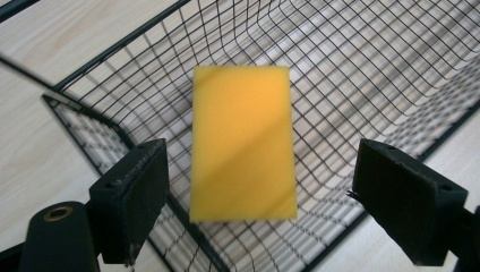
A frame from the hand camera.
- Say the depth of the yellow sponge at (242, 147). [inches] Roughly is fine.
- Approximately 6in.
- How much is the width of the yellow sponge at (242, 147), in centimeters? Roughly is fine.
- Approximately 7cm.
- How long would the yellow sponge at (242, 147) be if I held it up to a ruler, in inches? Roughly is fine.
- Approximately 4in.
